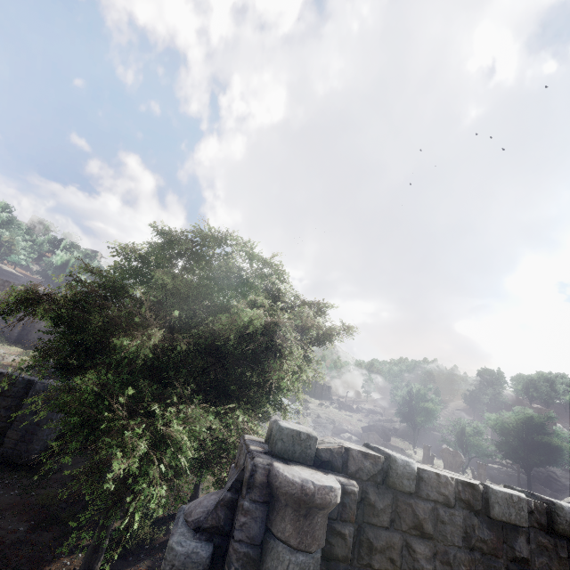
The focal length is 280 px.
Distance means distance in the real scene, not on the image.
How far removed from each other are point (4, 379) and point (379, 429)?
59960 millimetres

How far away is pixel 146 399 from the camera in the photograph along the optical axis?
5070mm

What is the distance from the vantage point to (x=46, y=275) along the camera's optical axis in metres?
67.2

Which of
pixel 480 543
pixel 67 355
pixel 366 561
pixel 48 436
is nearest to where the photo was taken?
pixel 366 561

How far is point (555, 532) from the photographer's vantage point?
3811 millimetres

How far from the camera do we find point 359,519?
3.42 metres

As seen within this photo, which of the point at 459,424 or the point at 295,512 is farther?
the point at 459,424

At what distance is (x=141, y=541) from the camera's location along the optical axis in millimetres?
9195

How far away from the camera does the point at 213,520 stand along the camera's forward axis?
311 centimetres

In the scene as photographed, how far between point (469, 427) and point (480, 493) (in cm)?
5887

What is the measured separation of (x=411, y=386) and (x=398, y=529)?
66.3m

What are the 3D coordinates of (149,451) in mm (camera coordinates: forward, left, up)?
(4012, 1912, -2351)

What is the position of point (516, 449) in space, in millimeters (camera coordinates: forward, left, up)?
(44781, -36315, -25819)

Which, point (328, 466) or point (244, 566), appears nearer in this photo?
point (244, 566)

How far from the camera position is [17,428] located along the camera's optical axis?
1203cm

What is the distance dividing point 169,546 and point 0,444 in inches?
575

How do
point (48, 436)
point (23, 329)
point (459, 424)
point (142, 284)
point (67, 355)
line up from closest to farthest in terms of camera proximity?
point (67, 355) → point (142, 284) → point (48, 436) → point (23, 329) → point (459, 424)

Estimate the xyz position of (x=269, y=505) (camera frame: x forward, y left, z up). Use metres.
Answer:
(3.02, 0.17, -2.33)

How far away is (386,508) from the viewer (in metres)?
3.52

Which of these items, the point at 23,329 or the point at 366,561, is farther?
the point at 23,329

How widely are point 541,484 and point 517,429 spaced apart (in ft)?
42.1

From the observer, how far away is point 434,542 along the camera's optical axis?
11.5 ft

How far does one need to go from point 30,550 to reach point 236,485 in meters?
9.73
